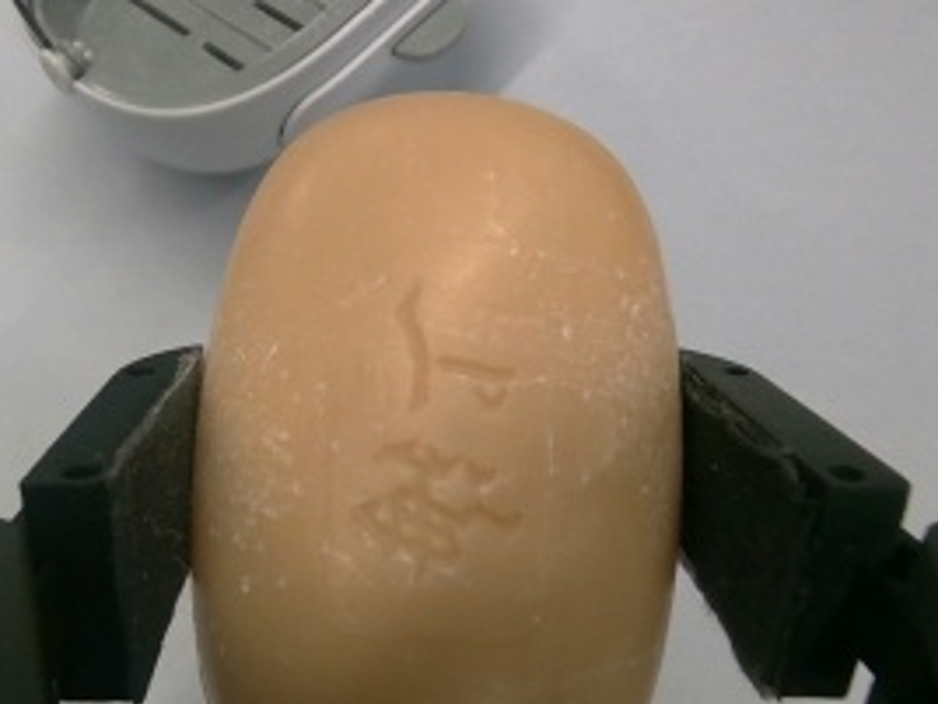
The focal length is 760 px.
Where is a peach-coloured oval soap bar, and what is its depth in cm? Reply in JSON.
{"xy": [439, 429], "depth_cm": 7.9}
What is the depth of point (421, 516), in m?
0.078
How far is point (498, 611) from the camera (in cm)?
7.8
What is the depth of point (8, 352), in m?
0.196
